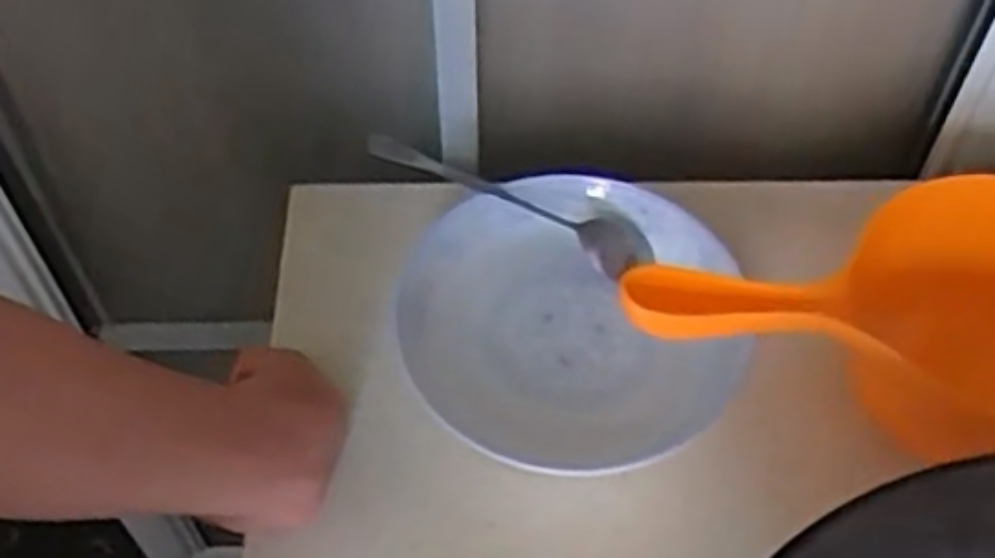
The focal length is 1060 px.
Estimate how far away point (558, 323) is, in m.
0.589
